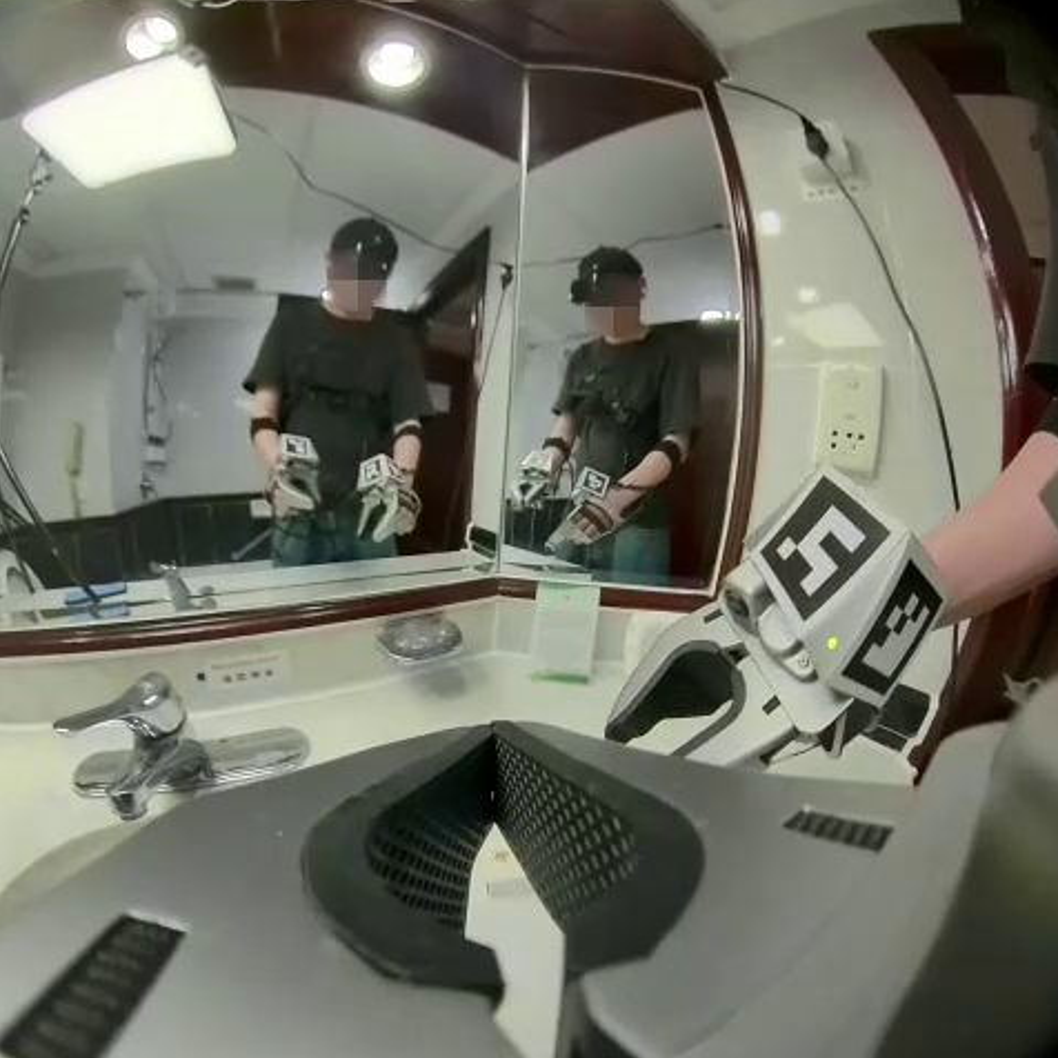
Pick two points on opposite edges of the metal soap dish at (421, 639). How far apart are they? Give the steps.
True span ~ 10.5 cm
Opposite edges: (378, 637), (461, 637)
Span in the image = 461 - 378 = 83 px
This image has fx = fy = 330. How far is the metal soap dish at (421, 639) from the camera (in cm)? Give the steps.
Depth = focal length * true span / span in the image = 330 * 10.5 / 83 = 41.7 cm
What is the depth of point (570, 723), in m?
0.387
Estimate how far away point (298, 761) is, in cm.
29.4
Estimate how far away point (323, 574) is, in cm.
86.8
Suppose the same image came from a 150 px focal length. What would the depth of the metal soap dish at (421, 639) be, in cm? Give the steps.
Depth = focal length * true span / span in the image = 150 * 10.5 / 83 = 19.0 cm
